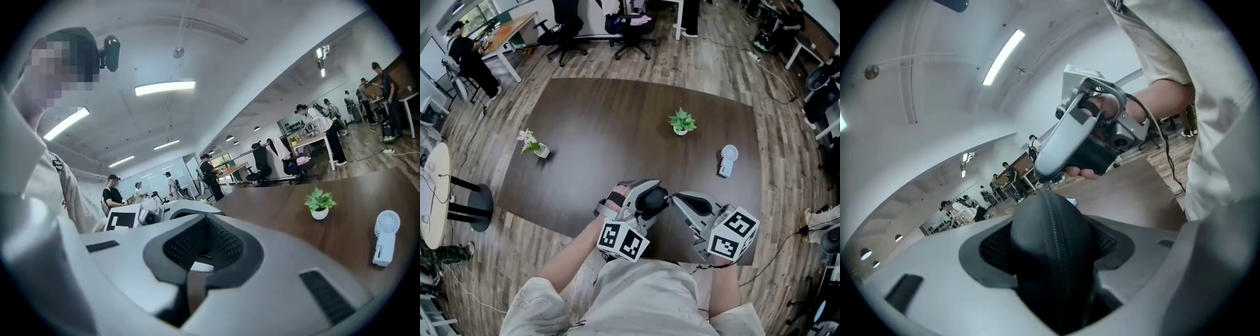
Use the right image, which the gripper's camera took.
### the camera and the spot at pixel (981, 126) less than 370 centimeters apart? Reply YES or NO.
YES

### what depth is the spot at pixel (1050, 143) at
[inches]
3.6 inches, roughly.

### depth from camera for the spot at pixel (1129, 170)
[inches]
Its depth is about 15.1 inches.

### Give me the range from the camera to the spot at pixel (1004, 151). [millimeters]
It's 4477 millimeters away.

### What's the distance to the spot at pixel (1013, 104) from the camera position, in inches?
117.3 inches from the camera.

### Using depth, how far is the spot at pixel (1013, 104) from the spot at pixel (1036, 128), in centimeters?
Approximately 121.1 centimeters.

